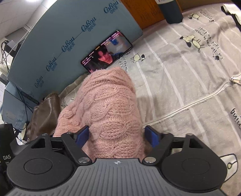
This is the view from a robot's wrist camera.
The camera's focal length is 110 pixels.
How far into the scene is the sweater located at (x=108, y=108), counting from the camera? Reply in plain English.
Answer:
Maybe 11.5 centimetres.
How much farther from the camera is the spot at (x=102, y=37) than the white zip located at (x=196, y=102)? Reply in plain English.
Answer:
18.6 centimetres.
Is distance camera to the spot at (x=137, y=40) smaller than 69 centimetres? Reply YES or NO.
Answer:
YES.
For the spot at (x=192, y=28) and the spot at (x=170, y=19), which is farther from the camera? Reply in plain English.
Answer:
The farther one is the spot at (x=170, y=19).
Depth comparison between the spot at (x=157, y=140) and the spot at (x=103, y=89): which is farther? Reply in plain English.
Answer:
I'd go with the spot at (x=103, y=89).
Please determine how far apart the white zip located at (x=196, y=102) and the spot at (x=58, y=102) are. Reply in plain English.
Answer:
~34.3 centimetres
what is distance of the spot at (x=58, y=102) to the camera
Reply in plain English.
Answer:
Close to 31.4 centimetres.
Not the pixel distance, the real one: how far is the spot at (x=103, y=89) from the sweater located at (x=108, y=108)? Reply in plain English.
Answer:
~2.6 centimetres
